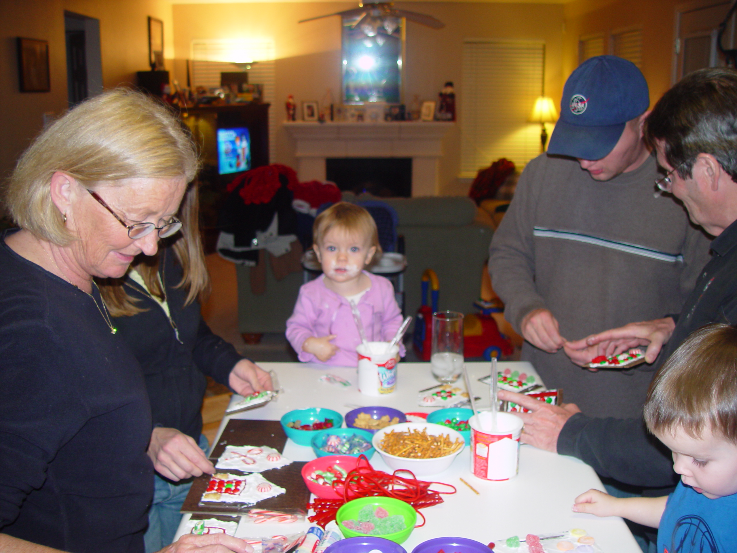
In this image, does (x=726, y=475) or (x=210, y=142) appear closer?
(x=726, y=475)

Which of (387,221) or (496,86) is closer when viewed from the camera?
(387,221)

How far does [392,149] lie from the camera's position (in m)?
8.13

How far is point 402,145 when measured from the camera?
8.12m

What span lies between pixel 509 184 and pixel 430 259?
10.9ft

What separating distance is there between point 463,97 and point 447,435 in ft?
25.0

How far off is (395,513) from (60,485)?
56 cm

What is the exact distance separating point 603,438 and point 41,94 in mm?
4989

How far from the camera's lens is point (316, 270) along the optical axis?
2830 mm

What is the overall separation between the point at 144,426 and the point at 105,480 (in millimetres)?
107

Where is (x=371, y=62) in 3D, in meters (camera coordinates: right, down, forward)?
(0.04, -2.85, 8.07)

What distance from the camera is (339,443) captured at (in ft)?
4.19

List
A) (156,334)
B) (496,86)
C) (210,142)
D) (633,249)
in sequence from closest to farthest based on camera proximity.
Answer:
(156,334) → (633,249) → (210,142) → (496,86)

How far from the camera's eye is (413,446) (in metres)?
1.22

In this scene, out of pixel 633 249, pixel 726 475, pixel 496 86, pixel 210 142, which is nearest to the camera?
pixel 726 475

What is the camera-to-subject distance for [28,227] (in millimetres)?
995

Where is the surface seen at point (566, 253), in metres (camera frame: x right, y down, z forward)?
(0.59, -0.07, 1.81)

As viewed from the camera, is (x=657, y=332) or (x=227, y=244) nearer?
(x=657, y=332)

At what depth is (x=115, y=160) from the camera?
39.3 inches

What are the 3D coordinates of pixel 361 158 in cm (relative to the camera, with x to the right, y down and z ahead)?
(-10, -160, 819)

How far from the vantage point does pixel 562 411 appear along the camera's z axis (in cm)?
137

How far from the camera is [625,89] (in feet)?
5.20

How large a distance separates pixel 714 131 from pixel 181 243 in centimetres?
123
